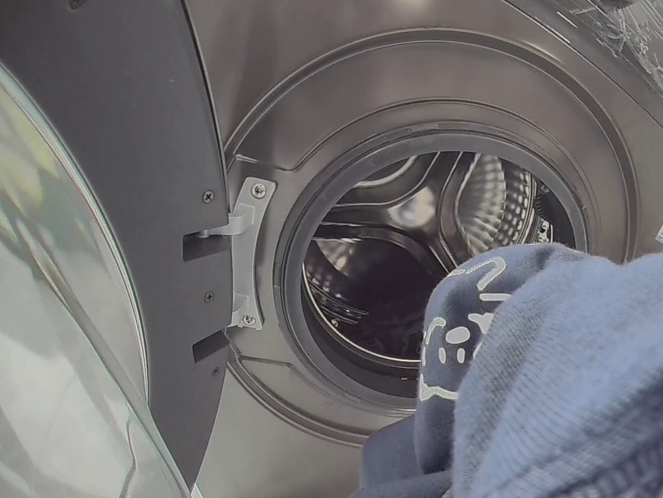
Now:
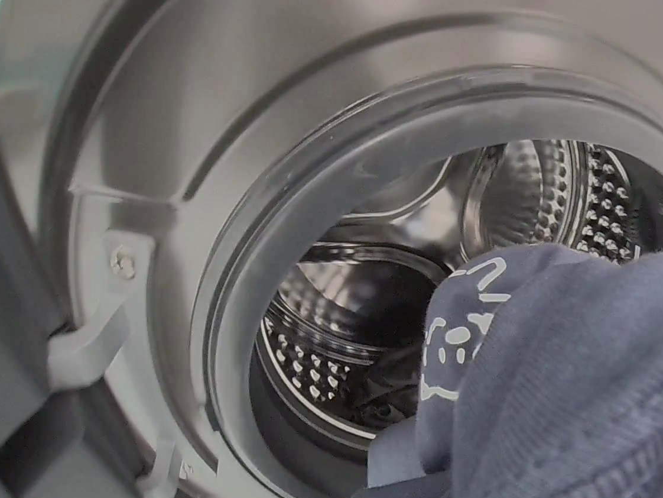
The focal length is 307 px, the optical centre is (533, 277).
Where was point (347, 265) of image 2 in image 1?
[352, 243]
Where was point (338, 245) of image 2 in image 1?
[347, 225]
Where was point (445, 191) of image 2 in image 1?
[427, 189]
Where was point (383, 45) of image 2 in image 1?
[383, 113]
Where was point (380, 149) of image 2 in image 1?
[382, 153]
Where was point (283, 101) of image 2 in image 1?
[346, 132]
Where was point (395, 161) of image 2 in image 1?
[387, 157]
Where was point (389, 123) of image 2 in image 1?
[385, 143]
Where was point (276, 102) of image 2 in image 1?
[343, 132]
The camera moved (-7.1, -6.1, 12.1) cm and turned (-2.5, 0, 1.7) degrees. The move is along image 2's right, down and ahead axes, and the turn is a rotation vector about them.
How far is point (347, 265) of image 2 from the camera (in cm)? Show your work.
Same point in image 1: (352, 243)
Lens distortion: too large to triangulate
Depth by eye ≈ 36.8 cm
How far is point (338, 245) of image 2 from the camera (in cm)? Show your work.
Same point in image 1: (347, 225)
Lens distortion: too large to triangulate
Depth by eye ≈ 34.2 cm
